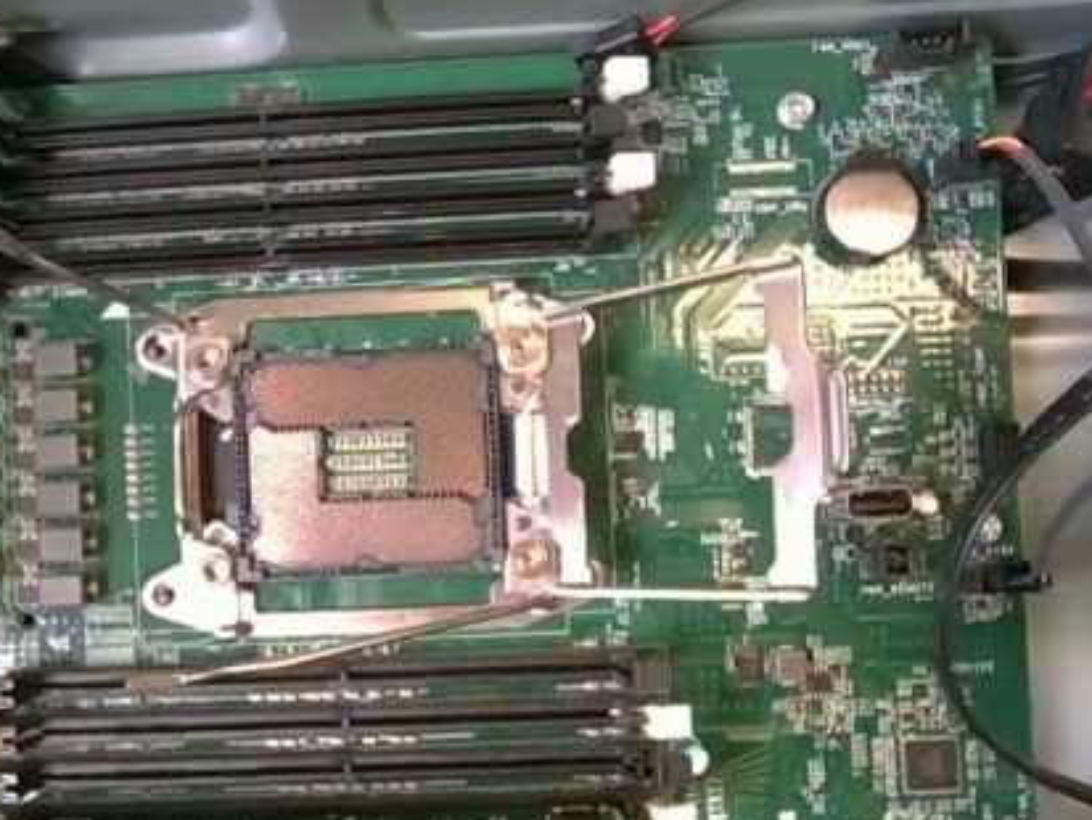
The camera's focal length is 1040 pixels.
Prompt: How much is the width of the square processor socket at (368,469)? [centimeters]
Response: Roughly 5.8 cm

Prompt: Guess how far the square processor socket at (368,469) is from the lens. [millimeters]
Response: Roughly 233 mm

